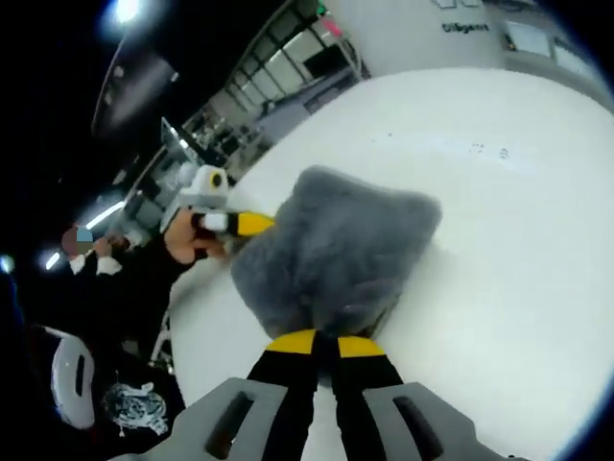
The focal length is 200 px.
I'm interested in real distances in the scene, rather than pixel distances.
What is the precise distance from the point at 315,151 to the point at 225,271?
331 millimetres

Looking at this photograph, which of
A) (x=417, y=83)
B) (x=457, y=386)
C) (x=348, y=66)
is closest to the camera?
(x=457, y=386)

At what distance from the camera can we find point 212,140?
3978mm

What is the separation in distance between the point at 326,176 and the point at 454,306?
15.6cm

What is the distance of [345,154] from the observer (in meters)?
0.36

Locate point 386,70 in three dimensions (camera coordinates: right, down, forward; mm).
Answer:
(776, -2011, 1693)

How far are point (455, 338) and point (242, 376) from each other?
0.23m

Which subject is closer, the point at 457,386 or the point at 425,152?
the point at 457,386

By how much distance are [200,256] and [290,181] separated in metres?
0.24

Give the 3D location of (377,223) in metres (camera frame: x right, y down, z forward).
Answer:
(0.036, -0.010, 0.127)

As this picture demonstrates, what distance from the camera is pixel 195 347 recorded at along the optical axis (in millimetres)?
267

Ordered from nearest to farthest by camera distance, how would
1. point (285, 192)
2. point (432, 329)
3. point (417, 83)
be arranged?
point (432, 329), point (285, 192), point (417, 83)

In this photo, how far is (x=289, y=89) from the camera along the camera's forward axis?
3696 millimetres

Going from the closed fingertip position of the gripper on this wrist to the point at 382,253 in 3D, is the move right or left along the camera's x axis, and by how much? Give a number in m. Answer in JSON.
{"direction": "right", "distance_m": 0.027}

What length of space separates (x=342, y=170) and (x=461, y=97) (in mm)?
343

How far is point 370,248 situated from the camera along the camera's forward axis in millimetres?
123

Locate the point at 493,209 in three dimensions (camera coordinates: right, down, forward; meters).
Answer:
(0.173, -0.030, 0.147)

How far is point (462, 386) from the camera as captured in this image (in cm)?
8.8

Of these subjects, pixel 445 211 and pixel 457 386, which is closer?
pixel 457 386

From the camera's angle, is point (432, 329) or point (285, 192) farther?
point (285, 192)

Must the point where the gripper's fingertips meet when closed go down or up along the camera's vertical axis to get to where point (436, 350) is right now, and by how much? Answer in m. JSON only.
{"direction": "down", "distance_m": 0.028}

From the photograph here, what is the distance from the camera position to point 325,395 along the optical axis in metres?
0.14

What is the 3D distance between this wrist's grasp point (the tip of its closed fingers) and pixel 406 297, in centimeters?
6.9

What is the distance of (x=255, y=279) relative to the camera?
0.518 ft

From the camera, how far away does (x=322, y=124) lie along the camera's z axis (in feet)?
1.85

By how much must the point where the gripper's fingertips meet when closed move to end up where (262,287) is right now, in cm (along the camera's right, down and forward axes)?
(-5.7, -1.8, 2.4)

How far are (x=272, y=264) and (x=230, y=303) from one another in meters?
0.18
